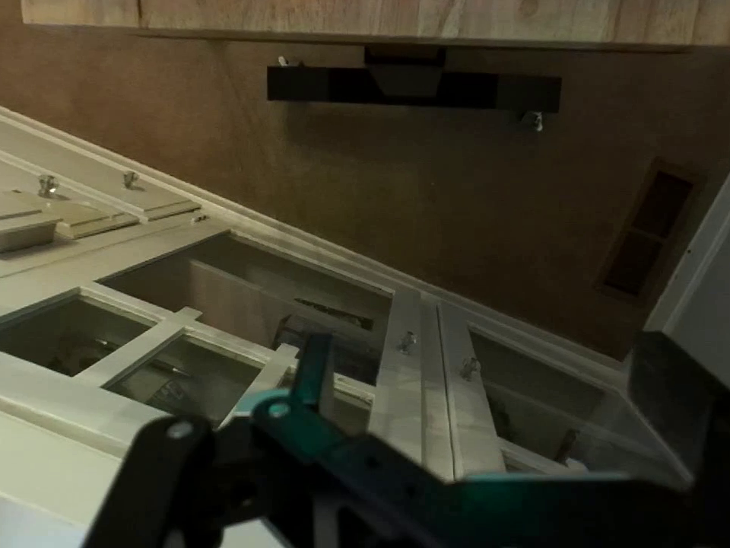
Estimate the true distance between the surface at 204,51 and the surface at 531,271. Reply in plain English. About 3.1 ft, straight-line.
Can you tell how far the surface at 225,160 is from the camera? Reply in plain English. I'd say 4.5 ft.
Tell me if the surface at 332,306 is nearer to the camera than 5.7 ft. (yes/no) Yes
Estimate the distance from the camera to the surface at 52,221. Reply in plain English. Roughly 2.5 ft.
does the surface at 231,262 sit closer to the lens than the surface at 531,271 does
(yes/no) Yes
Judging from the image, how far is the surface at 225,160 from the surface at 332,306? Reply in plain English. ~1.5 ft
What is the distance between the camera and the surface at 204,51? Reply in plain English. It's roughly 4.3 ft from the lens.
